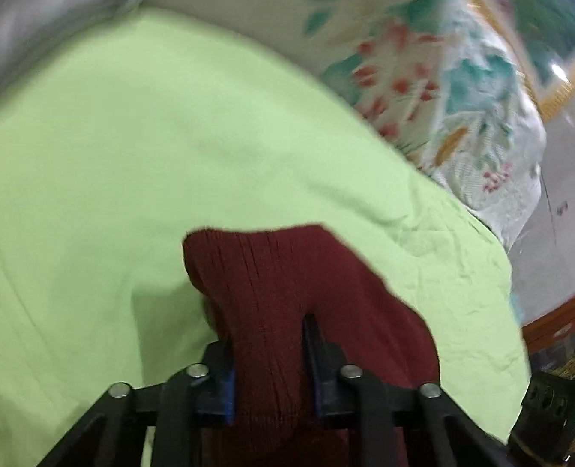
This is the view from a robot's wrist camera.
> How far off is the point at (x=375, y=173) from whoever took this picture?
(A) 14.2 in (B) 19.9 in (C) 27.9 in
(A)
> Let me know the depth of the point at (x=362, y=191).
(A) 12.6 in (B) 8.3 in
(A)
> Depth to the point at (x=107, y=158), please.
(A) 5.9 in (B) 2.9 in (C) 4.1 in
(A)
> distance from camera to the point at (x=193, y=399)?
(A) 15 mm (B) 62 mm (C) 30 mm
(B)
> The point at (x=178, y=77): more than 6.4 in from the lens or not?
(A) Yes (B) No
(A)
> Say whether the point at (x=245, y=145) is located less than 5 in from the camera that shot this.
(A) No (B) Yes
(A)
